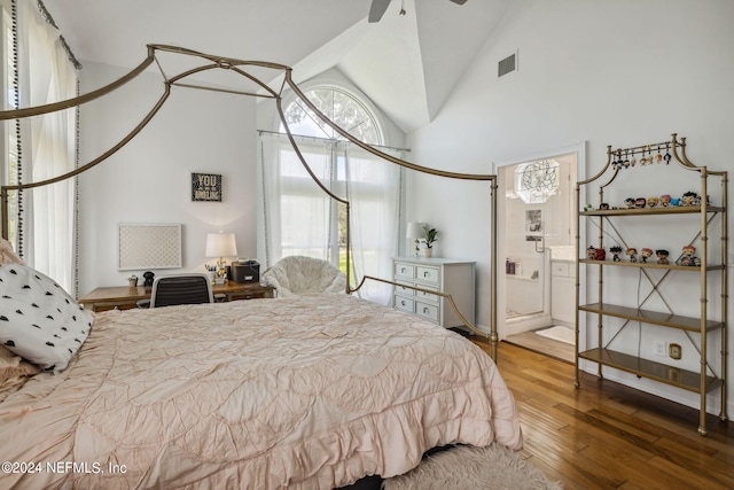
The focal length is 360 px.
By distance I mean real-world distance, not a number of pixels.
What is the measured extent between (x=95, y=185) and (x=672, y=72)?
16.8 feet

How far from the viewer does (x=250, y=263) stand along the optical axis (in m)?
3.94

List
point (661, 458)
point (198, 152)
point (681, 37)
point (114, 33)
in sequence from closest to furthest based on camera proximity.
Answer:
point (661, 458) < point (681, 37) < point (114, 33) < point (198, 152)

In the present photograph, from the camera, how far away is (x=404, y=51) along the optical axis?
14.5 ft

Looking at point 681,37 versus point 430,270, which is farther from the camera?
point 430,270

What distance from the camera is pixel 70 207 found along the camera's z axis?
10.7 feet

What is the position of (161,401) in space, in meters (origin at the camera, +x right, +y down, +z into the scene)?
(-0.63, 0.48, 1.12)

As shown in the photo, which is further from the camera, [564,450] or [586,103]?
[586,103]

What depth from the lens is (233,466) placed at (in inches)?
43.5

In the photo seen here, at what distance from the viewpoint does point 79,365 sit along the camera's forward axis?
1.37 m

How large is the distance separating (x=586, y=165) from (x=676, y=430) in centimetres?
216

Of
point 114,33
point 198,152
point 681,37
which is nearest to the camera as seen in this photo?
point 681,37

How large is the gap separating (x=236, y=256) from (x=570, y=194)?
4376 millimetres

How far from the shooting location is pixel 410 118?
5430 mm

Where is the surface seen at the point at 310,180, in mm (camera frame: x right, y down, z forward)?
(-776, -878, 4988)

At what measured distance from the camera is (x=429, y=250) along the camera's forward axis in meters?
5.16

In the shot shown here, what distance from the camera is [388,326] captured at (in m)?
1.92

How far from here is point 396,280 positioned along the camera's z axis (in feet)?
17.2

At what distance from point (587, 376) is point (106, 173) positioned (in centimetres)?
498

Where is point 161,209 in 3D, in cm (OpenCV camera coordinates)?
(-219, -38, 389)

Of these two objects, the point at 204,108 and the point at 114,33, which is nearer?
the point at 114,33

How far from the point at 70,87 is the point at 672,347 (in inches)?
213

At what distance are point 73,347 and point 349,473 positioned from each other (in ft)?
3.88
